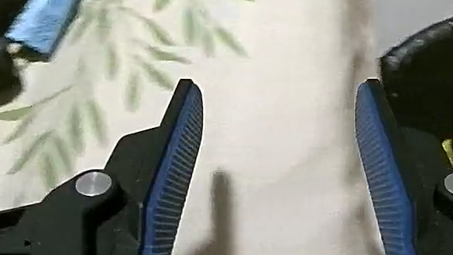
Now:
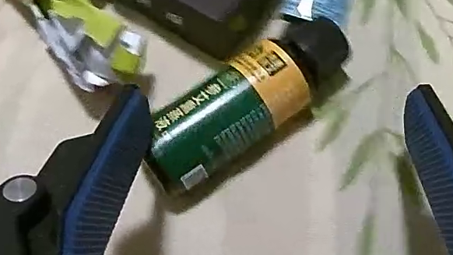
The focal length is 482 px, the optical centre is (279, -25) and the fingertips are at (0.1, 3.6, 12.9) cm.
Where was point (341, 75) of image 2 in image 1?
[17, 87]
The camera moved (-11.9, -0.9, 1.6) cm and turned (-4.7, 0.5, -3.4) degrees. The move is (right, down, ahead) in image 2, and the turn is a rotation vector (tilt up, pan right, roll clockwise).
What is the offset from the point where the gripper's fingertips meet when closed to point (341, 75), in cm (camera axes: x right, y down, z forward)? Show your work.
In image 1: (17, 87)
Lens distortion: too large to triangulate
Depth ≈ 15.6 cm
Right of the camera = (x - centre x) × depth / focal length = (341 - 279) × 15.6 / 482 = 2.0 cm
Down from the camera = (y - centre y) × depth / focal length = (75 - (-25)) × 15.6 / 482 = 3.2 cm
From the fingertips = (right, down, depth) - fingertips = (2.0, 3.2, 15.6) - (0.1, 3.6, 12.9) = (1.9, -0.4, 2.7) cm
Between the fingers? no
